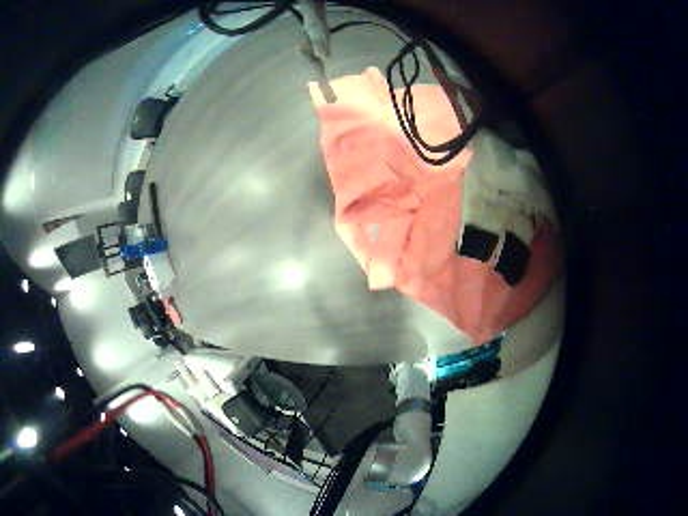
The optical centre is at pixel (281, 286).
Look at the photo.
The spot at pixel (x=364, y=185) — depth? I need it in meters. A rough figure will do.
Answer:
Looks like 0.19 m.
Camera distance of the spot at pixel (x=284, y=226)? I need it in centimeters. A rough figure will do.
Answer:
I'd estimate 34 cm.
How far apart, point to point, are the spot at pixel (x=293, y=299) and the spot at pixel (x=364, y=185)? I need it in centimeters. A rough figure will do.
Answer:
Somewhere around 29 cm.
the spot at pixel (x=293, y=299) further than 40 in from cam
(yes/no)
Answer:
no
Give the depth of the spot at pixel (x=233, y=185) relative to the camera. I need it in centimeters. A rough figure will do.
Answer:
It's 38 cm away.
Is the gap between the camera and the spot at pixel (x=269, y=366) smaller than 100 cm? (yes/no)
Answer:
no
